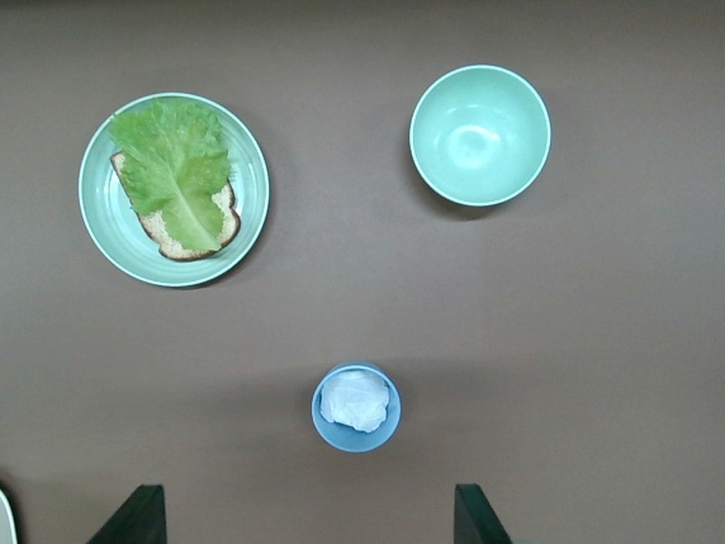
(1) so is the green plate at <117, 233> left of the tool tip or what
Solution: Yes
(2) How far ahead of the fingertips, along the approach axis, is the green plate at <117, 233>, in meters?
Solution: ~0.368 m
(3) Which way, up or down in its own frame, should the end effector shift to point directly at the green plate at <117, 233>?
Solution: Up
